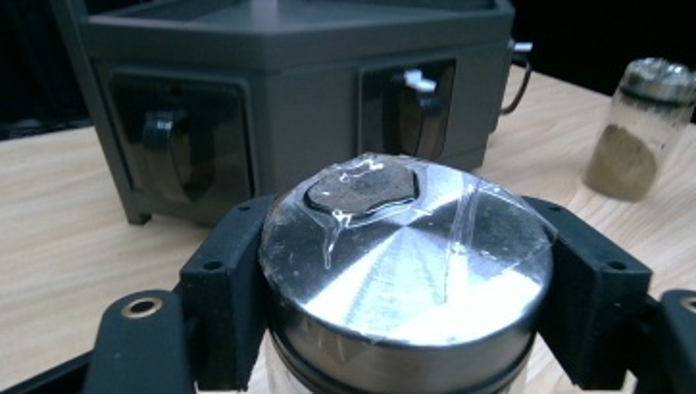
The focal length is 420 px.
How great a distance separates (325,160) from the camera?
24.5 cm

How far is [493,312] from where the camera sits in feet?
0.211

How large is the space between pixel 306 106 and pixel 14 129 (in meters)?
2.341

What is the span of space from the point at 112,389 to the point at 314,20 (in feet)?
1.083

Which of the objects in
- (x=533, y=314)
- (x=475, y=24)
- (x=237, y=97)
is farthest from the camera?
(x=475, y=24)

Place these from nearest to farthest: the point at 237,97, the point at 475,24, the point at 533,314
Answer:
the point at 533,314 < the point at 237,97 < the point at 475,24

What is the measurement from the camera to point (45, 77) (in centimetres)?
195.1

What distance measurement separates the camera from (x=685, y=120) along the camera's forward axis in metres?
0.296

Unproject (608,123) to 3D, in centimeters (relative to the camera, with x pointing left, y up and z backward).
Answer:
(-20.2, 5.7, -31.9)

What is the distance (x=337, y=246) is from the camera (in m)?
0.075

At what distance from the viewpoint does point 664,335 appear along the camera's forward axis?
6.0cm

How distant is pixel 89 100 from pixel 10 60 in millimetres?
2189

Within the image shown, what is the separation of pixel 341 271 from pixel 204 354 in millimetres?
27

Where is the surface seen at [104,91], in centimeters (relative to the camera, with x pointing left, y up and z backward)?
(13.8, 6.0, -23.8)

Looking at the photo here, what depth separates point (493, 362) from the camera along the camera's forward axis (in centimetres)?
6.5

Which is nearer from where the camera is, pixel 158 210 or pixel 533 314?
pixel 533 314

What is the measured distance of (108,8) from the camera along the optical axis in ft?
6.454

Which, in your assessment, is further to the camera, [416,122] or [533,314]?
[416,122]

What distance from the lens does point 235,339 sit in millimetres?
71

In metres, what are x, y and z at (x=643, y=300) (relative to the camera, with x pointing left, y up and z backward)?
(-0.048, -0.017, -0.066)

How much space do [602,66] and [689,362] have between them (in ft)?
4.184

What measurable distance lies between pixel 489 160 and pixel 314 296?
0.342 meters
